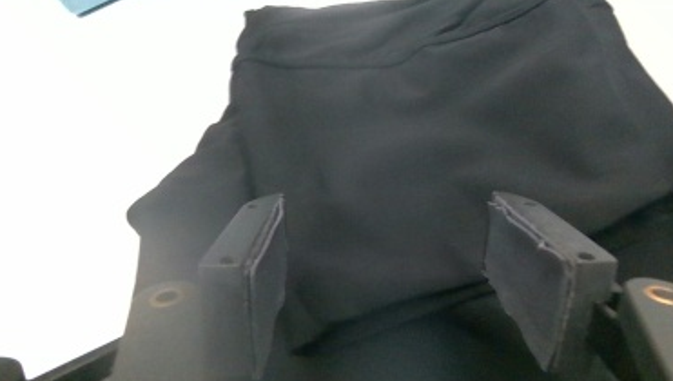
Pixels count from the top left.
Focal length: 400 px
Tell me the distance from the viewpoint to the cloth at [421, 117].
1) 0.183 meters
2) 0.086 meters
1) 0.183 meters
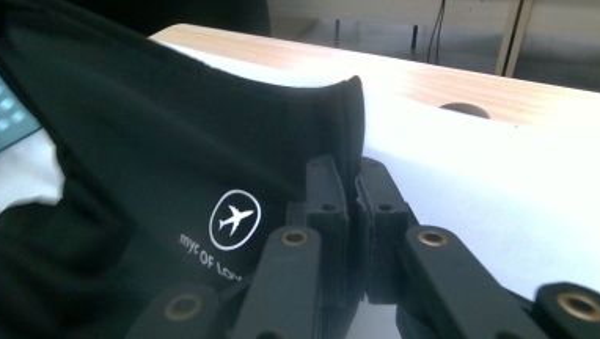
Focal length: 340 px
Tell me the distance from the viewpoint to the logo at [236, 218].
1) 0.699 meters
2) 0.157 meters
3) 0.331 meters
2) 0.157 meters
